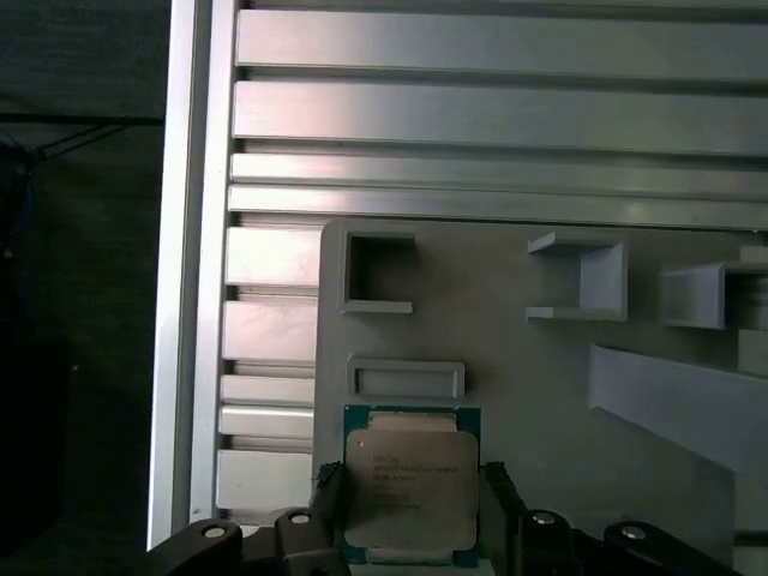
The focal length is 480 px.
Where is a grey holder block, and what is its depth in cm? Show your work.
Pixel: (721, 294)
Opposite edges: (714, 263), (714, 328)
Size in pixels = 328 − 263 = 65 px
Physical size ≈ 2.8 cm
Depth = focal length × physical size ÷ size in pixels = 480 × 2.8 ÷ 65 = 20.7 cm
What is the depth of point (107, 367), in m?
1.075
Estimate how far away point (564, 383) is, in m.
0.243
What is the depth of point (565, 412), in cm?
24.3
